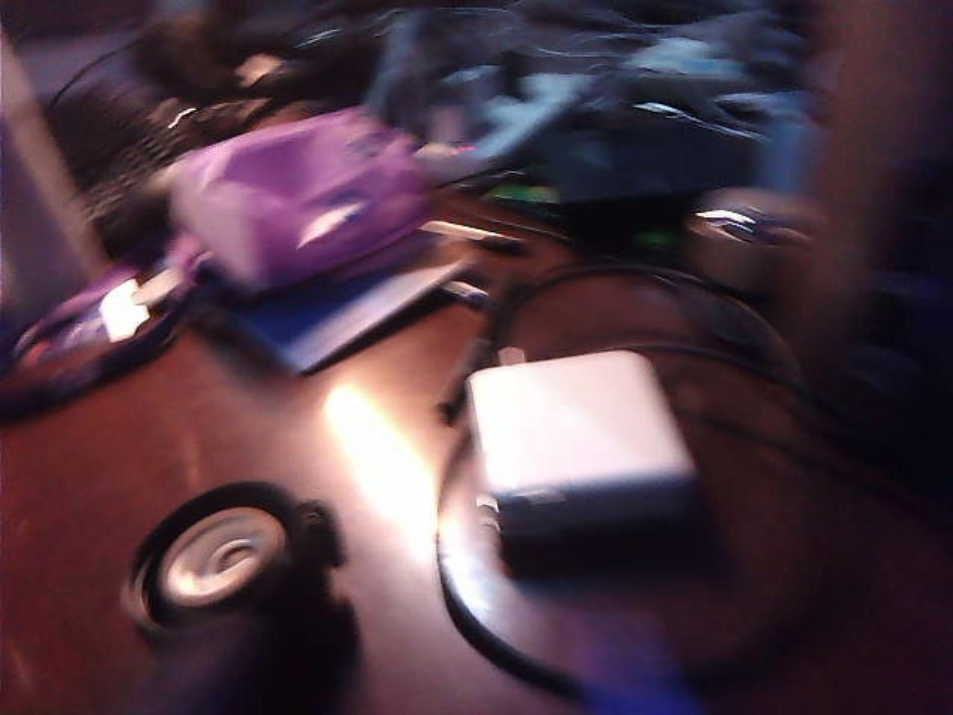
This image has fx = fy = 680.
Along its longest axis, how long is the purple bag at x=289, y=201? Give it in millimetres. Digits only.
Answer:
153
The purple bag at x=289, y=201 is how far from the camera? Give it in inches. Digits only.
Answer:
16.2
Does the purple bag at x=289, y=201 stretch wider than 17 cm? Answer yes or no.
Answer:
No.
